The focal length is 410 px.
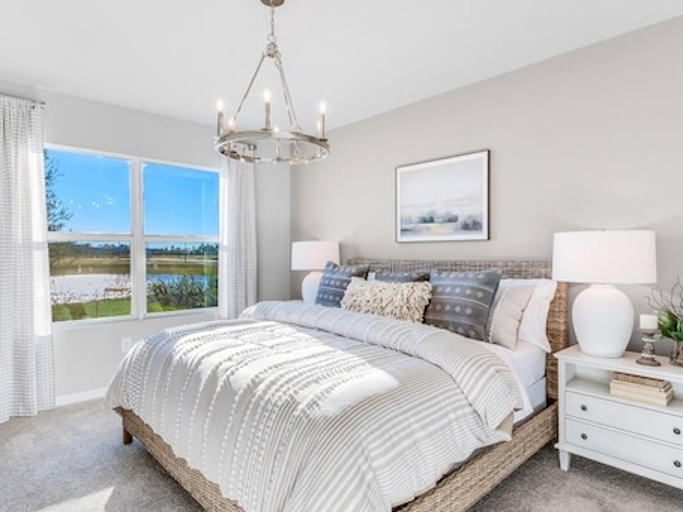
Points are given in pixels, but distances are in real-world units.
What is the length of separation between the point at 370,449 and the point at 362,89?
9.26 ft

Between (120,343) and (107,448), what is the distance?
132 centimetres

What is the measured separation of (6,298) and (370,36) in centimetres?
317

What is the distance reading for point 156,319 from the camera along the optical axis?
3936mm

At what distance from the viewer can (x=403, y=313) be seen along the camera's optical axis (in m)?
2.72

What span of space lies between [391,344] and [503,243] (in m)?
1.47

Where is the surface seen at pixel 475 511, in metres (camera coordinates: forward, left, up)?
(1.97, -0.64, -1.22)

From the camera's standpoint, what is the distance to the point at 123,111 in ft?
12.0

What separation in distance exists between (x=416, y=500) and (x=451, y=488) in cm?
24

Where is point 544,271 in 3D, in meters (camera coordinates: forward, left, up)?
(2.82, -1.36, -0.10)

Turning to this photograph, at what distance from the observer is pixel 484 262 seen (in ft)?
10.3

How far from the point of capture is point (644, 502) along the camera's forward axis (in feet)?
6.77

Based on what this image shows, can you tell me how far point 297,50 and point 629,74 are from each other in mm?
2025

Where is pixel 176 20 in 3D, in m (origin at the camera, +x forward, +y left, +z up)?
(2.33, 0.93, 1.33)

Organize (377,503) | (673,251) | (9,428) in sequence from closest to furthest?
(377,503)
(673,251)
(9,428)

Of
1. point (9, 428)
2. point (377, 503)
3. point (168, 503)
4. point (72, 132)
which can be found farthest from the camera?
point (72, 132)

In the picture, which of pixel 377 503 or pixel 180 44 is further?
pixel 180 44

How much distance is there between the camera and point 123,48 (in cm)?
265

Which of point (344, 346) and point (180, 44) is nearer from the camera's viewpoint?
point (344, 346)

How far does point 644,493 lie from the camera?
7.03ft

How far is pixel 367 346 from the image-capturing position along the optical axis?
7.26 feet

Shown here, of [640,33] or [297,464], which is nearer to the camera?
[297,464]

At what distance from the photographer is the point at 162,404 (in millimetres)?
2053
